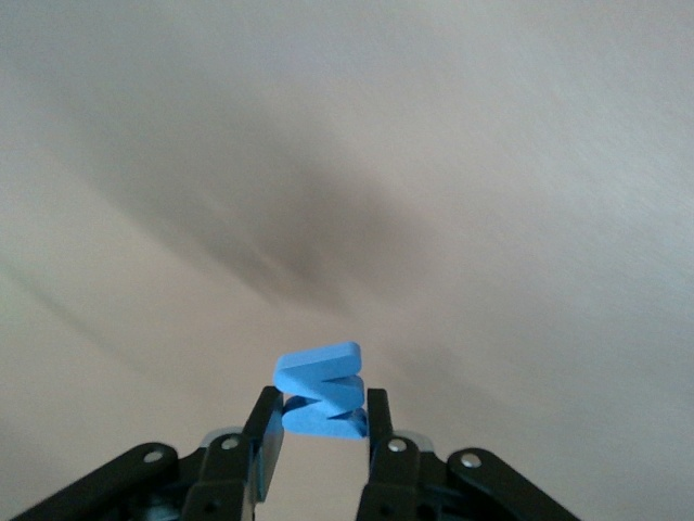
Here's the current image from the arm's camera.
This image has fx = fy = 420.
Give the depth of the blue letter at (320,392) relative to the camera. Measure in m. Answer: 0.146 metres
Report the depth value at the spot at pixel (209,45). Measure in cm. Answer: 18.7 centimetres
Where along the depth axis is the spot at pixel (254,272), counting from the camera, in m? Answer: 0.228 metres
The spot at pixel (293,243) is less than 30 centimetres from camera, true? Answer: yes
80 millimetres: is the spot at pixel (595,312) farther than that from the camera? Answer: yes
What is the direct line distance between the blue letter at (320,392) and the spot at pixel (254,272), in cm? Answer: 10.0 centimetres
